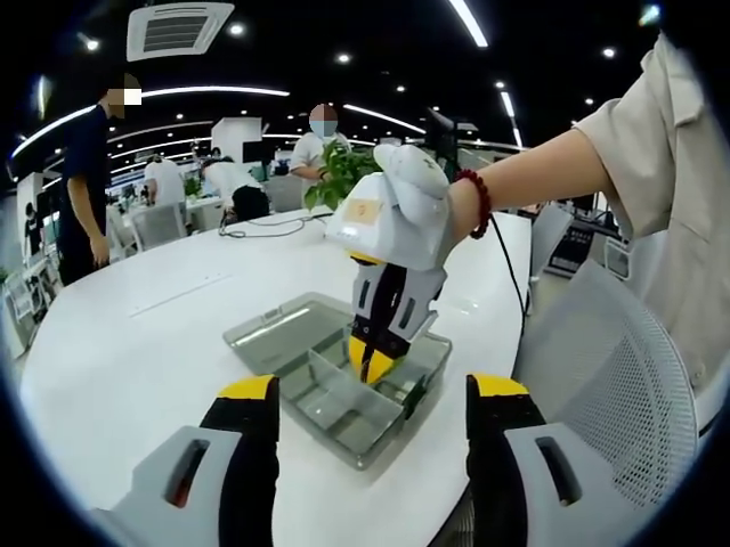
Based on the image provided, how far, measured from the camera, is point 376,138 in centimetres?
532.7

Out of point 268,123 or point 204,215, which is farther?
point 268,123

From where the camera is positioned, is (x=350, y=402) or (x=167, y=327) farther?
(x=167, y=327)

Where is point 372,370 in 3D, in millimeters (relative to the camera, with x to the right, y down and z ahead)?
(2, 89, 204)

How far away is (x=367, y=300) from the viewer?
0.212 meters

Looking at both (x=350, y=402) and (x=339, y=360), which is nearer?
(x=350, y=402)

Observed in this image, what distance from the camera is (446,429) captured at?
0.623 ft

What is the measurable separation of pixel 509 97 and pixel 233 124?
5.960 meters

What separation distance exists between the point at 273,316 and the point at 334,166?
1.798 ft

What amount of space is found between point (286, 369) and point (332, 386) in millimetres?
50

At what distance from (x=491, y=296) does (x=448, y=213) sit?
343mm

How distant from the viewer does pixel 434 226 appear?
140mm

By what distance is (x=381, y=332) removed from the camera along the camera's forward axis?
0.202 meters

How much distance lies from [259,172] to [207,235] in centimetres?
317.9

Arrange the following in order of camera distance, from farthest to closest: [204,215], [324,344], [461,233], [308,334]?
1. [204,215]
2. [308,334]
3. [324,344]
4. [461,233]

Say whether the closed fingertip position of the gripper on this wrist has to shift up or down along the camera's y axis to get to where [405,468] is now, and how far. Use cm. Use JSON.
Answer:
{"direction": "down", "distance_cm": 11.0}

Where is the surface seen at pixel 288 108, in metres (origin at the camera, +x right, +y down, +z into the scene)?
(-1.959, -3.890, 4.510)

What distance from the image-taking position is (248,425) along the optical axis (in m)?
0.064

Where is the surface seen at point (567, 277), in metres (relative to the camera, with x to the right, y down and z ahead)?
(2.433, 0.064, 2.236)

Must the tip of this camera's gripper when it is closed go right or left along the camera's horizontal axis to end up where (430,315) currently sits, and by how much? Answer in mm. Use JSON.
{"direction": "right", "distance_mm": 44}

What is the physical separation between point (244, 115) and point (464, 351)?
20.224ft

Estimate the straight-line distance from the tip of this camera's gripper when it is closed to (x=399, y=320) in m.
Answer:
0.082

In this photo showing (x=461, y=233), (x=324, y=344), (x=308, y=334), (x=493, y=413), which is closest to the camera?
(x=493, y=413)

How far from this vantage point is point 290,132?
4.942 m

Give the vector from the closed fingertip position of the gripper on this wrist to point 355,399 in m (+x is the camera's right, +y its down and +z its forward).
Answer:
(-0.018, 0.065, 0.095)

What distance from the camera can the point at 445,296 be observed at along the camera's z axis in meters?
0.435

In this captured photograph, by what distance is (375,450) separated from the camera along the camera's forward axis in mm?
150
